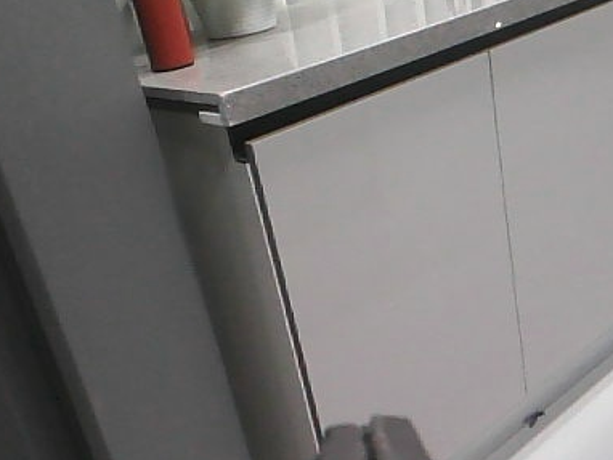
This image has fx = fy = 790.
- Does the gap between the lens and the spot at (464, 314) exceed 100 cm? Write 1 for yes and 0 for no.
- 1
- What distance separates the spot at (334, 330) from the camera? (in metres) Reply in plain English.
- Looking through the camera, the spot at (334, 330) is about 1.196 m away.
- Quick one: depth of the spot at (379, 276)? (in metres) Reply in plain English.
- The spot at (379, 276) sits 1.253 m from the camera.
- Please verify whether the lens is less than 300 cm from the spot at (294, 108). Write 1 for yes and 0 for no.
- 1
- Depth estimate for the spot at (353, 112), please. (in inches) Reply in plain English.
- From the lens, the spot at (353, 112) is about 45.9 in away.
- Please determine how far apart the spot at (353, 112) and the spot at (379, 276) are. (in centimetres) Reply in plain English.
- The estimated distance from the spot at (379, 276) to the spot at (353, 112) is 26.6 cm.
